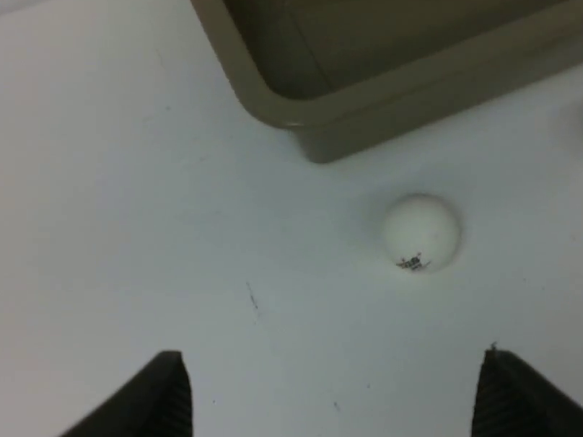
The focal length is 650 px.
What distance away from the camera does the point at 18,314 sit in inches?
13.93

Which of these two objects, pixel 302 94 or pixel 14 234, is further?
pixel 302 94

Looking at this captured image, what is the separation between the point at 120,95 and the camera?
0.420 m

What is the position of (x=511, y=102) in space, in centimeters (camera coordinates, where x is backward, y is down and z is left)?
(-39.4, -7.1, -13.4)

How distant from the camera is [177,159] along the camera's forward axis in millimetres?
394

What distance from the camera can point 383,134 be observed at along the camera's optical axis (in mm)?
365

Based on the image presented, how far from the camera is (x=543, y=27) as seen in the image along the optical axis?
30.0 centimetres

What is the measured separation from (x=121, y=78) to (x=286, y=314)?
195mm

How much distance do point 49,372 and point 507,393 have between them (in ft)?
0.951

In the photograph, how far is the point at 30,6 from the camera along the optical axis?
463mm

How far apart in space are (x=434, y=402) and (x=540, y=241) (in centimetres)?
10.8

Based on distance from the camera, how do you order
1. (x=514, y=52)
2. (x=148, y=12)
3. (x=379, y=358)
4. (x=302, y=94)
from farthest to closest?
(x=148, y=12), (x=302, y=94), (x=379, y=358), (x=514, y=52)

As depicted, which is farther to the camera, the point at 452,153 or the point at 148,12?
the point at 148,12

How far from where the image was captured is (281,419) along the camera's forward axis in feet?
1.039

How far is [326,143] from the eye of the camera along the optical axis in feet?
1.129

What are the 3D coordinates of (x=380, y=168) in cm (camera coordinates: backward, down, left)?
(-38.0, -2.9, -5.2)

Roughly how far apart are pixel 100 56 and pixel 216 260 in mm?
172

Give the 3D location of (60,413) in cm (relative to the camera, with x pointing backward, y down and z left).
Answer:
(-32.6, 9.7, 11.4)

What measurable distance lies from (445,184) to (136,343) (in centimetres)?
19.2

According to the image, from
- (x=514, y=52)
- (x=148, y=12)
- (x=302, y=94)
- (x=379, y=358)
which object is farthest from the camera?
(x=148, y=12)

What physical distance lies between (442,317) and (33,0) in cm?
34.6

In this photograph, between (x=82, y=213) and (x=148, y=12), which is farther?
(x=148, y=12)

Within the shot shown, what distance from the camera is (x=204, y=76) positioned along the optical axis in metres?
0.423
